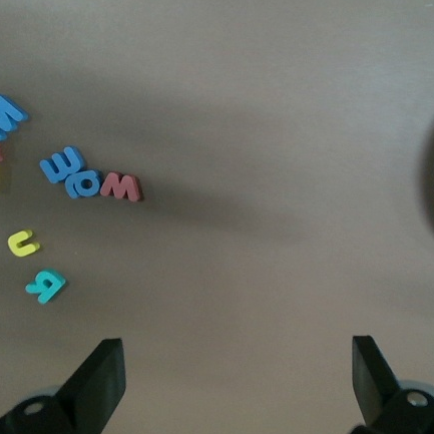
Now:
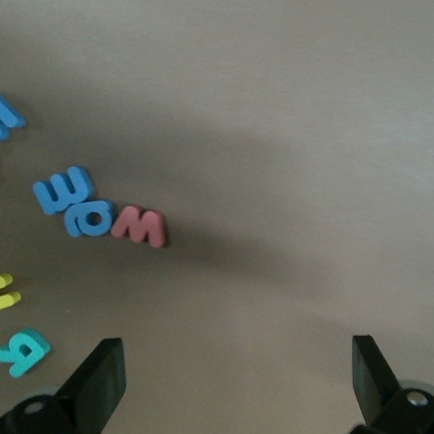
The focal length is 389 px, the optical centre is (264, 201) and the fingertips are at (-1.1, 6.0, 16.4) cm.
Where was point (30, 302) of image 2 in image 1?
[47, 248]
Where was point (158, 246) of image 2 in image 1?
[135, 200]
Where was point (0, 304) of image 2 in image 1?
[25, 251]
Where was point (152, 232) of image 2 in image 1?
[130, 190]
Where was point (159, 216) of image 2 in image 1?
[134, 178]
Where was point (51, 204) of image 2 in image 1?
[54, 176]
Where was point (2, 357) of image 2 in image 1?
[32, 289]
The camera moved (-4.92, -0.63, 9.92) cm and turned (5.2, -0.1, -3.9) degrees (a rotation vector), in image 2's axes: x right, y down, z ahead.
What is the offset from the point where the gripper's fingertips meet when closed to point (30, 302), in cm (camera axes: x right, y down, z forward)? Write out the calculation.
Same point in image 1: (47, 248)
Lens distortion: small
Corrected for the turn = (47, 248) rotated by (-5.2, 0.1, 3.9) degrees = (41, 269)
Parallax in y = 269 - 302 = -33 px
Pixels from centre = 269 - 201 = 68 px
Depth = (focal length * move down - pixels from centre * move ahead) / parallax = (389 * (-0.63) - 68 * 9.92) / (-33) = (-245.07 - 674.56) / (-33) = -919.63 / (-33) = 27.9 cm
Right of the camera ≈ -17.0 cm
Down from the camera ≈ 7.3 cm
From the fingertips = (right, down, depth) - fingertips = (-17.0, 7.3, 27.9) - (-1.1, 6.0, 16.4) = (-15.9, 1.3, 11.5) cm
Would the fingertips close on that exact spot? no
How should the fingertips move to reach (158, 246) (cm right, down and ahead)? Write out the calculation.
Same point in image 1: (135, 200)
Lens distortion: small
Corrected for the turn = (135, 200) rotated by (-5.2, 0.1, 3.9) degrees = (135, 227)
Parallax in x = 135 - 158 = -23 px
Pixels from centre = 135 - 264 = -129 px
Depth = (focal length * move right - pixels from centre * move ahead) / parallax = (389 * (-4.92) - (-129) * 9.92) / (-23) = (-1913.88 - (-1279.68)) / (-23) = -634.2 / (-23) = 27.6 cm
Right of the camera = (x - centre x) * depth / focal length = (158 - 264) * 27.6 / 389 = -7.5 cm
Down from the camera = (y - centre y) * depth / focal length = (246 - 201) * 27.6 / 389 = 3.2 cm
From the fingertips = (right, down, depth) - fingertips = (-7.5, 3.2, 27.6) - (-1.1, 6.0, 16.4) = (-6.4, -2.8, 11.2) cm
Would the fingertips close on that exact spot? no
